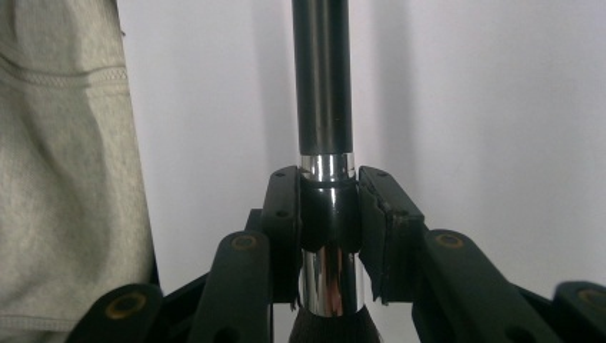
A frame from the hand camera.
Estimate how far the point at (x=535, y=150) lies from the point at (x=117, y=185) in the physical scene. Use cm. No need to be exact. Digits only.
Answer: 27
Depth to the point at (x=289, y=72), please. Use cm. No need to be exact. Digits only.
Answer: 17
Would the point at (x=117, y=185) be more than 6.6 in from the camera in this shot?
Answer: Yes.
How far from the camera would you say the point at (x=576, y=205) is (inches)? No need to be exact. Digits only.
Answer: 6
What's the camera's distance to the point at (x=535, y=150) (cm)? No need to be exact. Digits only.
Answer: 15
